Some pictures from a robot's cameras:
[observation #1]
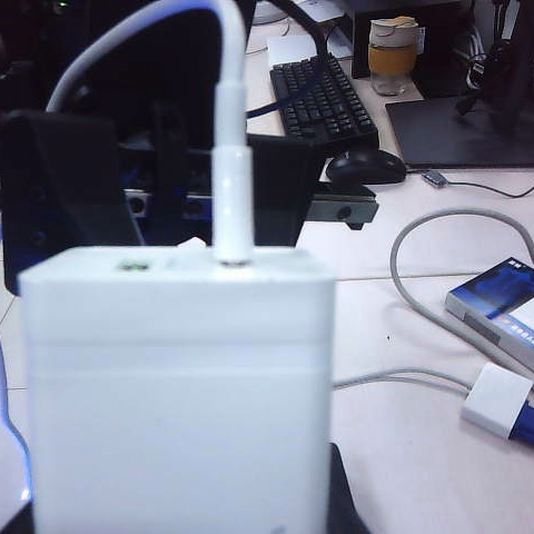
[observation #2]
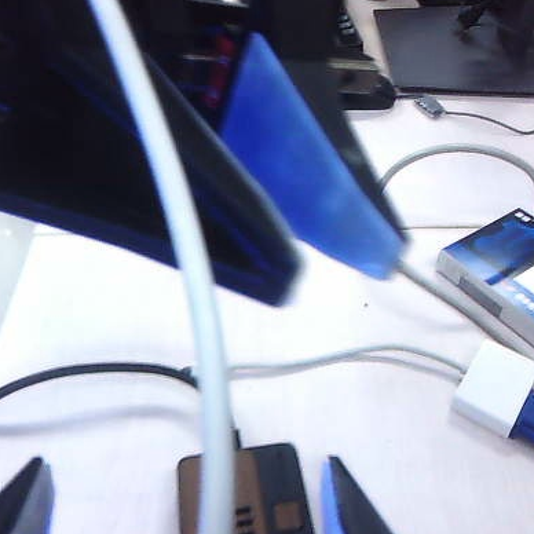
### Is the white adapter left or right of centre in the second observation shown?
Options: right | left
right

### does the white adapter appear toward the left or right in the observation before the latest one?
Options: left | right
left

